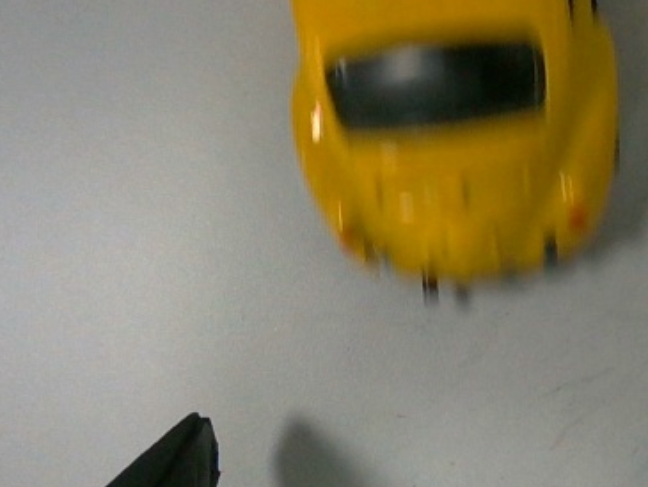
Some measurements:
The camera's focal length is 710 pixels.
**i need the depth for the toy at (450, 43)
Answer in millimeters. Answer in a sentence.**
It's about 80 mm away.

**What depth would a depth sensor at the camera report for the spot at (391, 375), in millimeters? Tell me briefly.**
110 mm or so.

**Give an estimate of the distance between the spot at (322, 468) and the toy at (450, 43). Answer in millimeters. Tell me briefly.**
~68 mm

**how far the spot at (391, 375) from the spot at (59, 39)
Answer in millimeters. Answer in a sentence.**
It's about 81 mm.

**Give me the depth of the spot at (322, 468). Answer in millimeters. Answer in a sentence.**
It's roughly 112 mm from the lens.

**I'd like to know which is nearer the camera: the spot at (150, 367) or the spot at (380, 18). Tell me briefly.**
The spot at (380, 18), it seems.

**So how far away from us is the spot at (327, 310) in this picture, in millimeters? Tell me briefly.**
113 mm, roughly.

